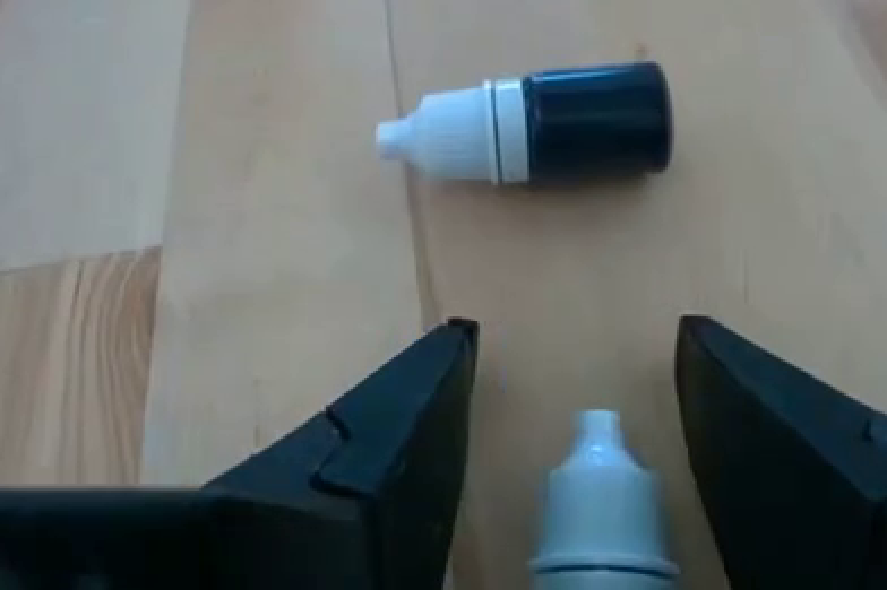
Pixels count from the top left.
**Toward the bottle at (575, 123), does the white cap at (605, 573) need to move up or down in the image?**
up

**Which way, right or left, should the white cap at (605, 573) be shifted to be centred horizontally in the image?**
left

